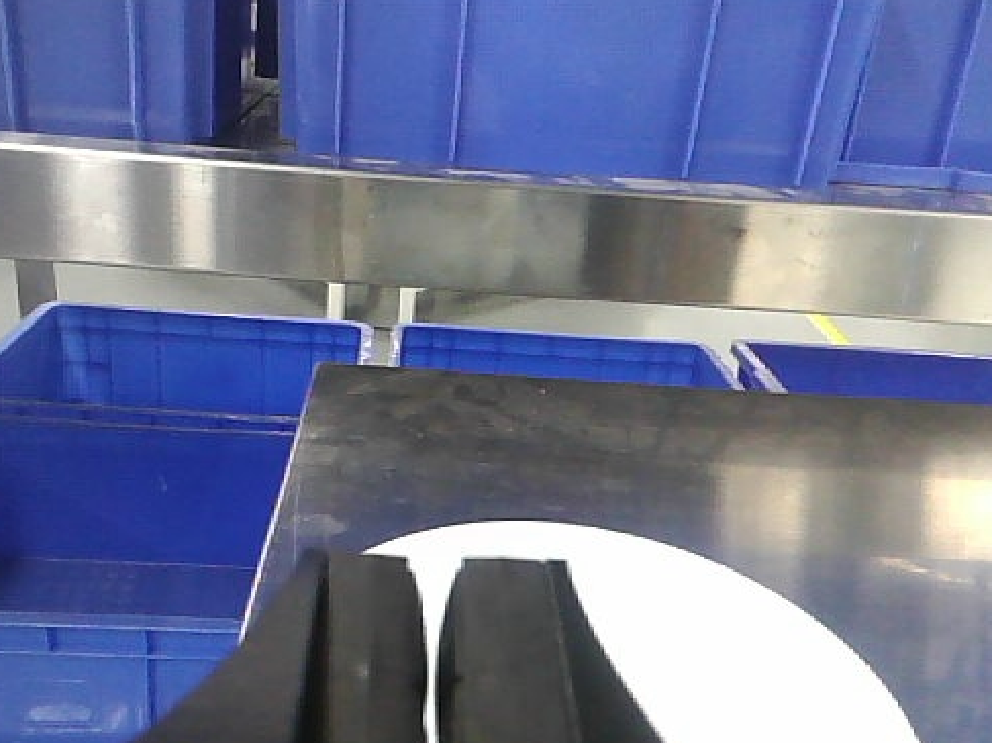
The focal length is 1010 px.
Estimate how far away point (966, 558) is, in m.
0.42
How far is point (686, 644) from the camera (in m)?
0.35
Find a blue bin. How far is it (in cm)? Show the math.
Pixel: (658, 68)
Endpoints: (282, 71), (860, 71)
Size in pixels = 860 - 282 = 578 px
Actual size ≈ 31.9 cm
Distance from the camera = focal length · actual size / size in pixels = 1010 · 31.9 / 578 = 55.7 cm
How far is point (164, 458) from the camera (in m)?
1.03
